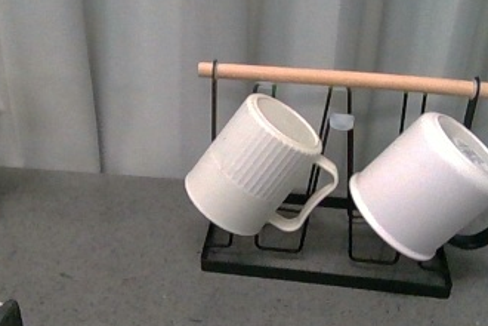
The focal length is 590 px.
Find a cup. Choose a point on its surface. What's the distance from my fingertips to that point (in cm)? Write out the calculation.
Where the fingertips would meet: pixel (252, 316), depth: about 10.0 cm
Cup: pixel (262, 153), depth: about 46.4 cm
Forward = object depth - fingertip depth = 46.4 - 10.0 = 36.4 cm
Right of the fingertips: about 3.6 cm
Down from the fingertips: about -4.6 cm
Total distance = sqrt(forward^2 + right^2 + down^2) = sqrt(36.4^2 + 3.6^2 + (-4.6)^2) = 36.9 cm
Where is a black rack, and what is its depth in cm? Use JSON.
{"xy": [334, 249], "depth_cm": 57.1}
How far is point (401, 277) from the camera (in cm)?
53.3
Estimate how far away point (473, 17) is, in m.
0.571
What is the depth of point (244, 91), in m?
0.553
